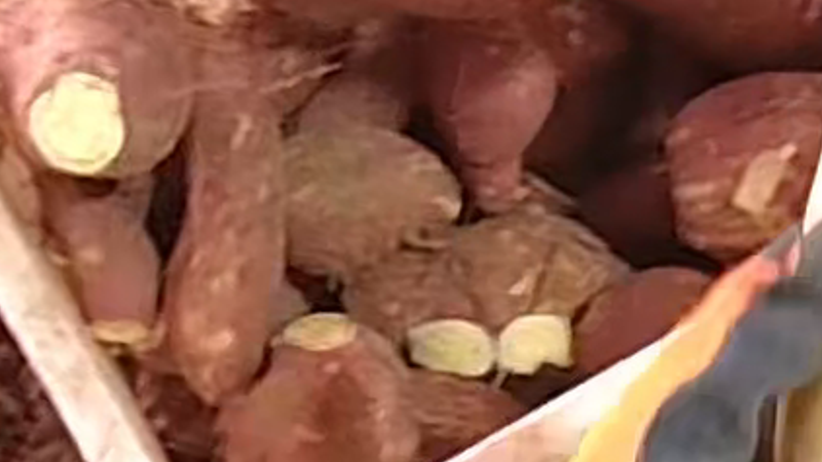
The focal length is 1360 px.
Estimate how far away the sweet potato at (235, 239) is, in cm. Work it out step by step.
Opposite edges: (265, 44), (209, 407)
Physical span ≈ 17.1 cm
Span in the image = √((265 − 209)² + (407 − 44)²) = 367 px
Distance from the camera = focal length × physical span ÷ span in the image = 1360 × 17.1 ÷ 367 = 63.4 cm
